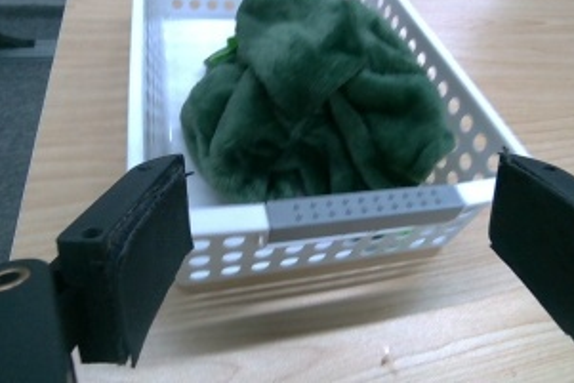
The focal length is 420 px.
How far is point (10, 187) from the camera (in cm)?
89.6
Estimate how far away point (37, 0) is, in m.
1.343
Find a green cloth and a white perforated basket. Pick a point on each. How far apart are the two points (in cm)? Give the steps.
Green cloth: pixel (313, 117), depth ≈ 21.2 cm
White perforated basket: pixel (290, 235), depth ≈ 15.2 cm
Gap across the image ≈ 5.0 cm
Depth gap = 21.2 - 15.2 = 6.0 cm
Distance = sqrt(gap across the image^2 + depth gap^2) = sqrt(5.0^2 + 6.0^2) = 7.8 cm
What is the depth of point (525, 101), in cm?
35.2
